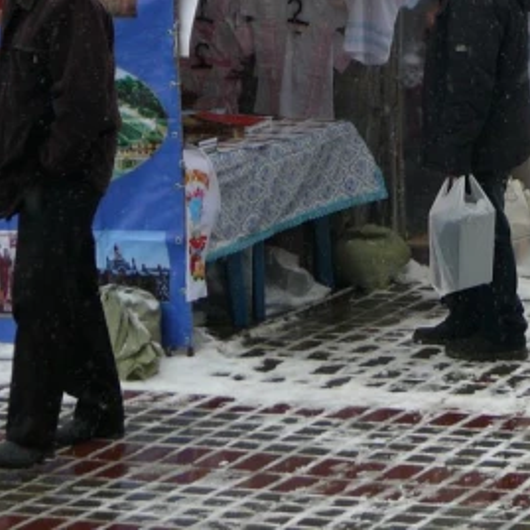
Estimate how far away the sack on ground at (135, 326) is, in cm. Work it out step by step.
Endpoints: (127, 286), (140, 380)
True size: about 34.3 cm
Size in pixels = sqrt((140 - 127)^2 + (380 - 286)^2) = 95 px
Focal length: about 2090 px
Depth = focal length * true size / size in pixels = 2090 * 34.3 / 95 = 754.6 cm
